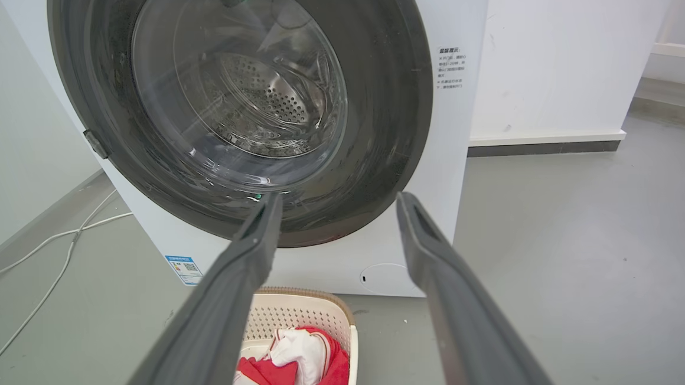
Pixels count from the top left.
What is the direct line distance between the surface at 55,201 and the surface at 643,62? It's about 82.0 inches.
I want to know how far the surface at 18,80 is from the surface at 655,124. Somewhere around 90.8 inches.
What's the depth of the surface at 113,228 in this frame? 39.7 inches from the camera.
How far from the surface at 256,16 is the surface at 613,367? Close to 31.4 inches.
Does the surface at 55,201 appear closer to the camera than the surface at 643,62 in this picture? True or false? False.
